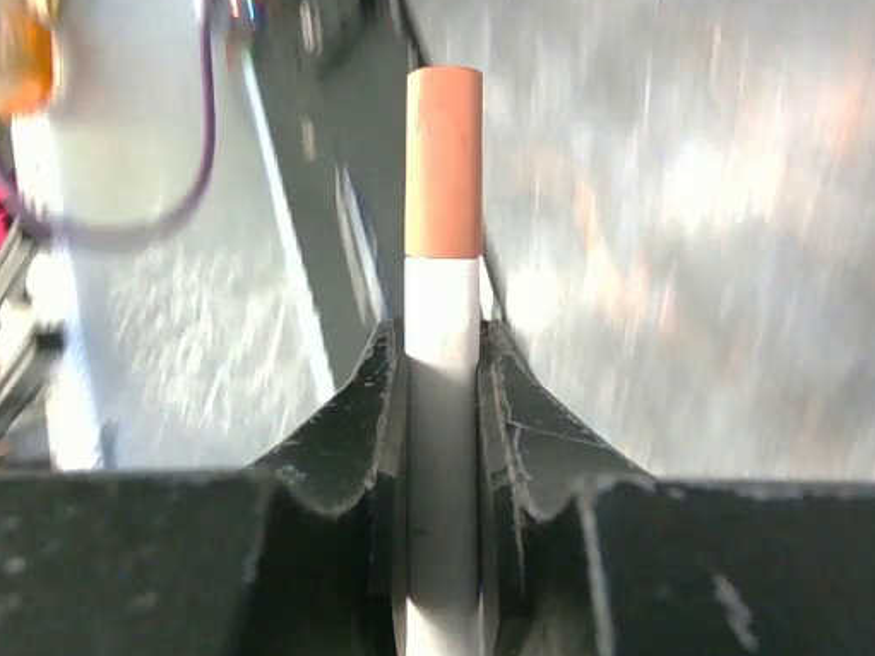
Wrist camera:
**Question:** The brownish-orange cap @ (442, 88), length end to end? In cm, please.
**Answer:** I'd guess 3.0 centimeters.

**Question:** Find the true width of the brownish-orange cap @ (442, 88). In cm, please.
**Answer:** The brownish-orange cap @ (442, 88): about 1.2 centimeters.

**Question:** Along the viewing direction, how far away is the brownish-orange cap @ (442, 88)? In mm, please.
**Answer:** It's roughly 117 millimeters from the lens.

